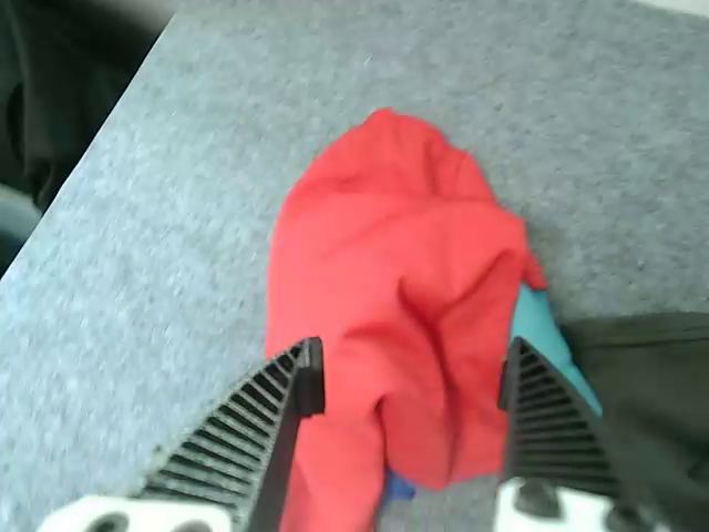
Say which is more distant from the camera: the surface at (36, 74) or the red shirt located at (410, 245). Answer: Given the surface at (36, 74) and the red shirt located at (410, 245), the farther one from the lens is the surface at (36, 74).
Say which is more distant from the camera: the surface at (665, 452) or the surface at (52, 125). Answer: Given the surface at (665, 452) and the surface at (52, 125), the farther one from the lens is the surface at (52, 125).
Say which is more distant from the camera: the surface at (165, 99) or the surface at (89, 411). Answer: Given the surface at (165, 99) and the surface at (89, 411), the farther one from the lens is the surface at (165, 99).
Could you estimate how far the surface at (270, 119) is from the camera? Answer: The distance between the lens and the surface at (270, 119) is 0.413 m.
